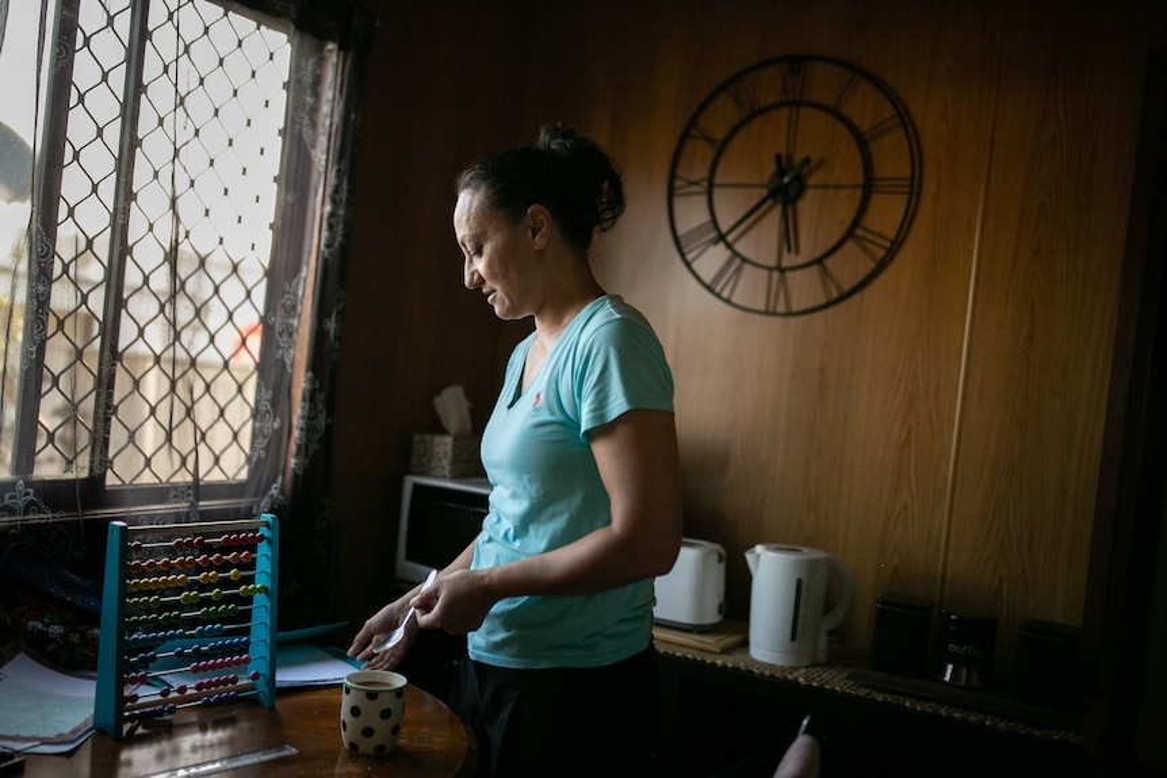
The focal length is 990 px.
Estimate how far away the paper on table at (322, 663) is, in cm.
150.4
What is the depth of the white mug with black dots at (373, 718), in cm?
117.6
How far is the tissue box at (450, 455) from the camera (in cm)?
288.1
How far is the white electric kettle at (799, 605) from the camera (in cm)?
240.0
